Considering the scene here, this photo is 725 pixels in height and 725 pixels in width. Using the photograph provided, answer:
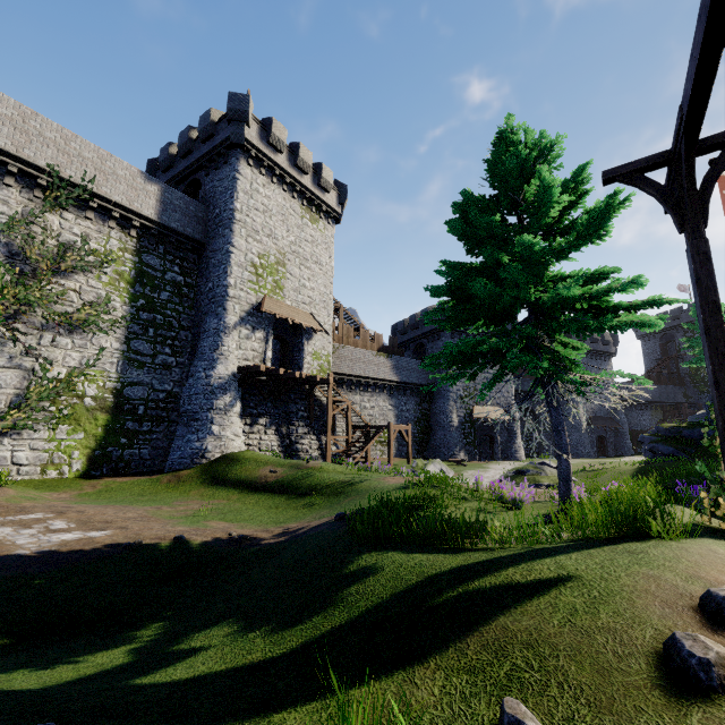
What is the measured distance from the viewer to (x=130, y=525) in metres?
9.55

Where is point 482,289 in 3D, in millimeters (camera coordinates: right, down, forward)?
(2617, -1600, 7938)

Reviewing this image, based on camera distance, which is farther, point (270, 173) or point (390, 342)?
point (390, 342)

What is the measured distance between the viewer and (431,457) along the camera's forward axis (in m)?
37.3

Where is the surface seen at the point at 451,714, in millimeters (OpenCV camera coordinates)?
(555, 2195, 2262)

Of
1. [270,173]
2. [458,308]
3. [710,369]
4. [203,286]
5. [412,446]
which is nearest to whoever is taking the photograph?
[710,369]

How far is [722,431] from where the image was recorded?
5.59 m

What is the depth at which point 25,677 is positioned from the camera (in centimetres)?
334

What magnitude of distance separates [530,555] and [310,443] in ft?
70.1

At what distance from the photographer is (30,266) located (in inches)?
635

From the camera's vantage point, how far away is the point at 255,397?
22531 mm

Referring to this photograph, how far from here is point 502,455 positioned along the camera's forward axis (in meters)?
40.1

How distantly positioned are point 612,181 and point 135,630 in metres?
10.9

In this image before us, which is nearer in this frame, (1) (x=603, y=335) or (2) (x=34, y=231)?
(2) (x=34, y=231)

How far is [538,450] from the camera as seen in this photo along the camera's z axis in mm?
47469

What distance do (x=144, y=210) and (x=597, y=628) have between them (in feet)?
80.4

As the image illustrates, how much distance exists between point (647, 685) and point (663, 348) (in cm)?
7879

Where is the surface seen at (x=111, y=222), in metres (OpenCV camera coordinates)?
(-13.12, -7.31, 18.95)

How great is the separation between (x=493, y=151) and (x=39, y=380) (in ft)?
66.0

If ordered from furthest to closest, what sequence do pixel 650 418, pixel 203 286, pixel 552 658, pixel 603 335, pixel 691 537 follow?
pixel 650 418, pixel 603 335, pixel 203 286, pixel 691 537, pixel 552 658

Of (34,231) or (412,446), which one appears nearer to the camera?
(34,231)

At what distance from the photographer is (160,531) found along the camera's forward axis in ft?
28.9

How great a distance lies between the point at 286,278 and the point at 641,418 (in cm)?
5706
